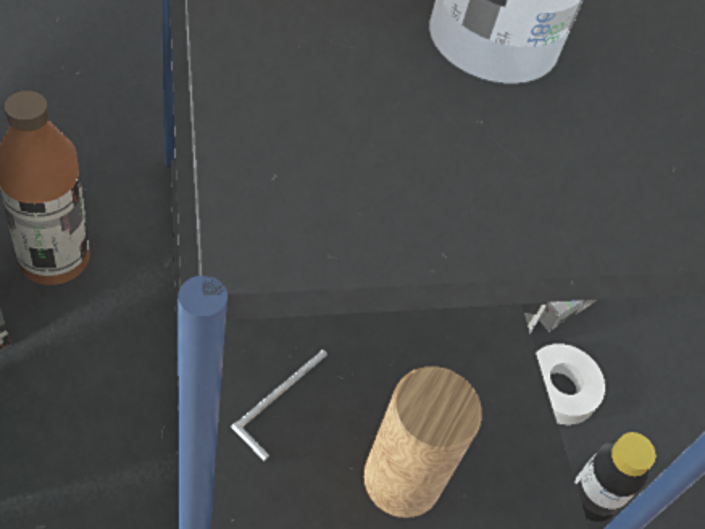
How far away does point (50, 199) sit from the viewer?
2.403 ft

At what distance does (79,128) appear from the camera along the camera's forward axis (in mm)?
935

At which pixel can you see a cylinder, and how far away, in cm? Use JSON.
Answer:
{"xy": [421, 441], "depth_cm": 40.0}

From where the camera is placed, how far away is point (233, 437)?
479mm

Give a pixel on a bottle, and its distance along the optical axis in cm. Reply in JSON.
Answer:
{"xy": [41, 192], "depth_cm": 72.2}

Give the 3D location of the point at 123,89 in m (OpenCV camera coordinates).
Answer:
(-0.247, -0.189, 0.974)

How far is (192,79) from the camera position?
258 millimetres

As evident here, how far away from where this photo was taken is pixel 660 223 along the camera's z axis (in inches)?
9.94

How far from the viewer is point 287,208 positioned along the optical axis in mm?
236

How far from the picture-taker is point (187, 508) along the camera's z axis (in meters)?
0.318

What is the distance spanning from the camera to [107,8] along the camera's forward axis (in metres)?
1.041
